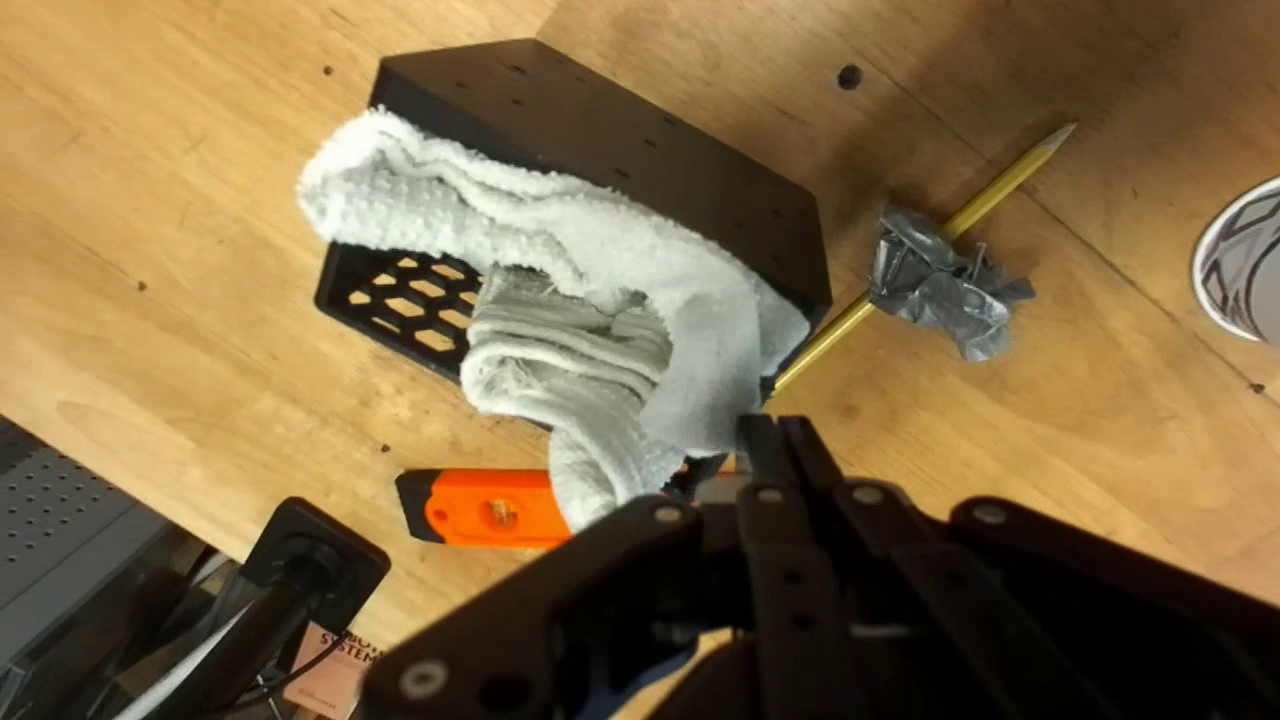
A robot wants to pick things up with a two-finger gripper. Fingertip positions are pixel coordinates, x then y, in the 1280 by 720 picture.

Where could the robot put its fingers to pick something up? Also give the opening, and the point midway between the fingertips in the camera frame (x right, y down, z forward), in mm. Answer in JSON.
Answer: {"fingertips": [[895, 339], [977, 208]], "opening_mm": 64, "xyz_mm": [124, -37, 311]}

